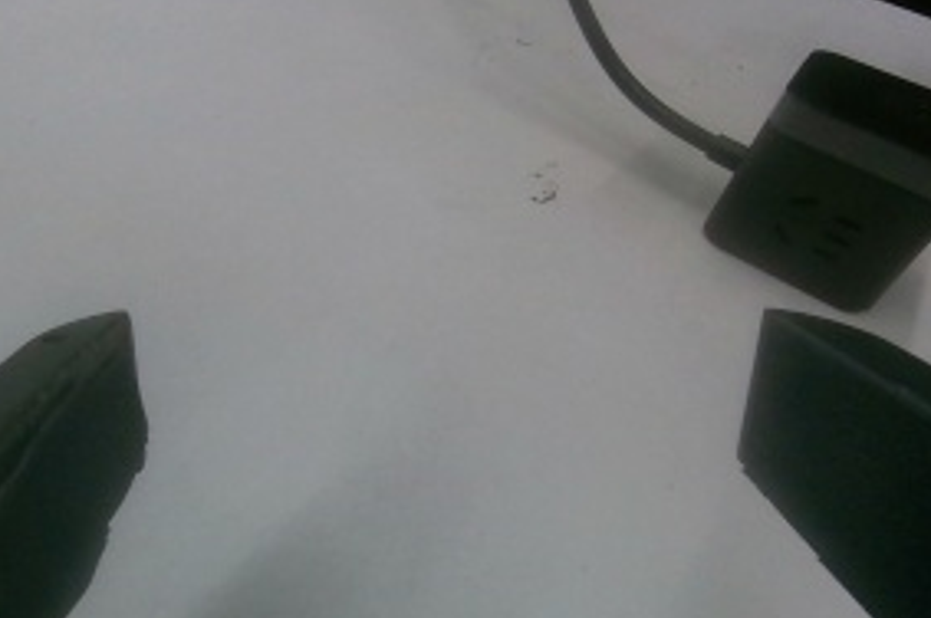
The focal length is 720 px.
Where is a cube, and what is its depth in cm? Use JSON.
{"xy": [847, 175], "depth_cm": 21.4}
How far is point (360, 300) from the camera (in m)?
0.204
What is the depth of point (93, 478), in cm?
7.8
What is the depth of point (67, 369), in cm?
7.6
